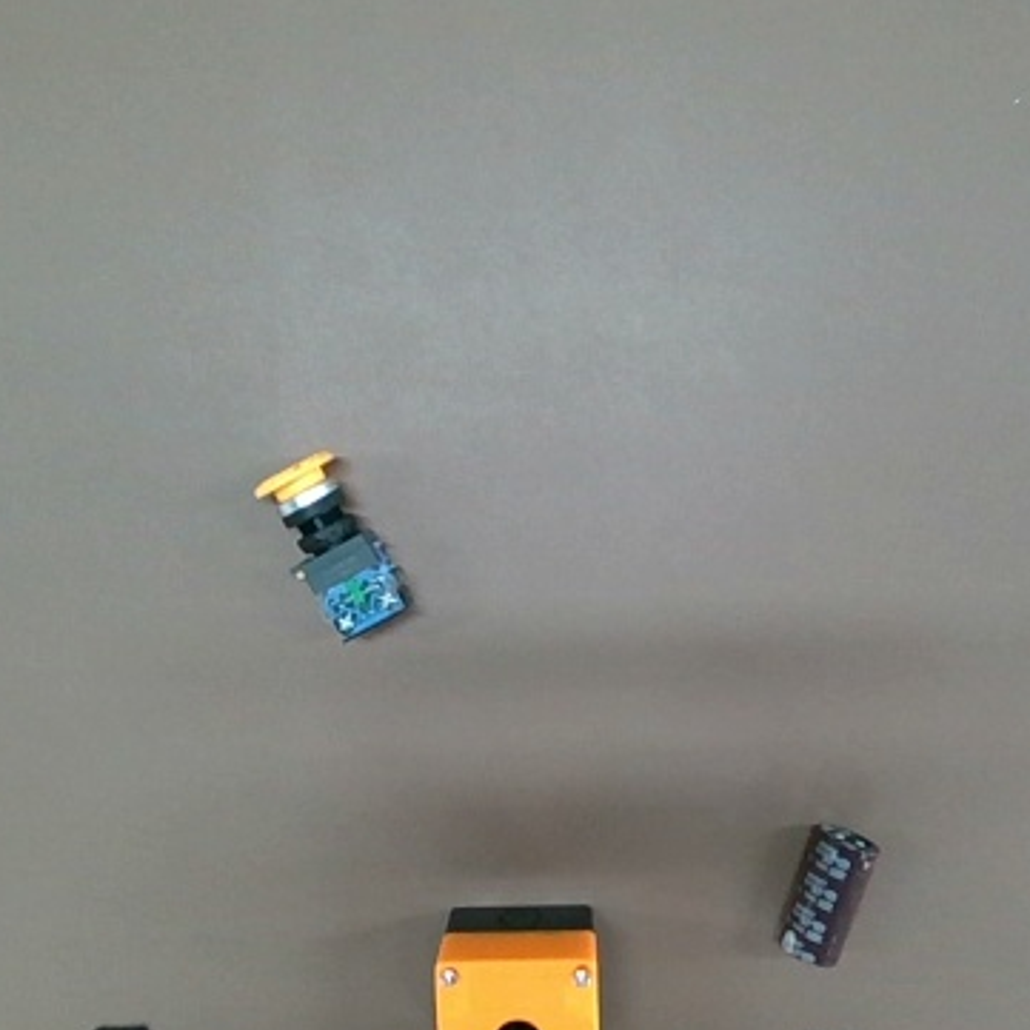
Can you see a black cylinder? Yes
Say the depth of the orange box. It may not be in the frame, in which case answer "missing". 50.2 cm
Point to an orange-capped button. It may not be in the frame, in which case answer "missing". (x=335, y=560)
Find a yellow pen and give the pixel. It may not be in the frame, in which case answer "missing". missing
